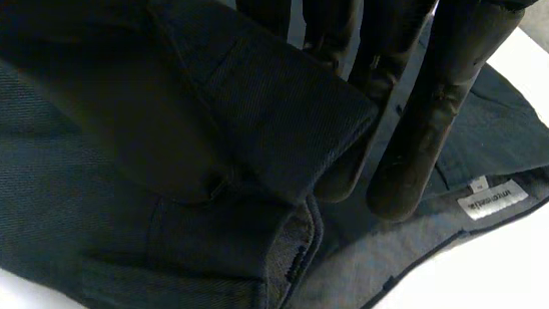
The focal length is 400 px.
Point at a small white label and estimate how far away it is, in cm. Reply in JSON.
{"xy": [485, 203], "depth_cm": 26.7}
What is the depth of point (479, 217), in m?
0.258
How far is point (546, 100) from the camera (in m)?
0.453
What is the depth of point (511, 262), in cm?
25.1
